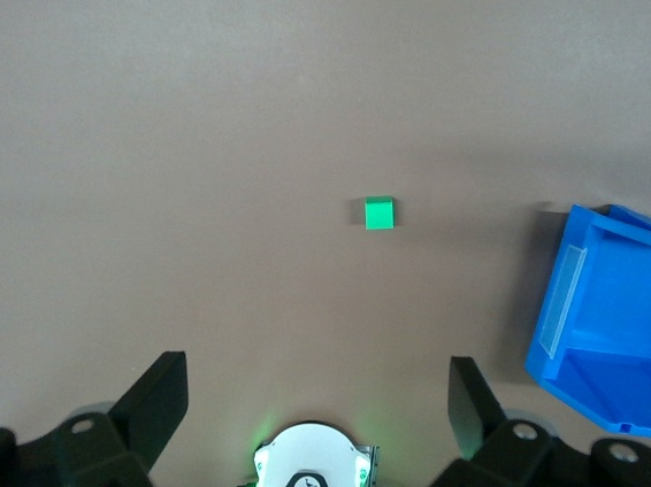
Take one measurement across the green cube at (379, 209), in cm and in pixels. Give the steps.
Physical size ≈ 4.2 cm
Edge pixels: (379, 196), (379, 229)
Size in the image = 229 - 196 = 33 px
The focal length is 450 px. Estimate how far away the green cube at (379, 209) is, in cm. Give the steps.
Distance from the camera = focal length · physical size / size in the image = 450 · 4.2 / 33 = 57.3 cm
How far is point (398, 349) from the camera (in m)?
0.66
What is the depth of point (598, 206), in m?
0.58
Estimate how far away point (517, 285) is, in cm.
62.2
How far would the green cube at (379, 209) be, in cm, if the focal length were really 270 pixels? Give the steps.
Distance from the camera = focal length · physical size / size in the image = 270 · 4.2 / 33 = 34.4 cm
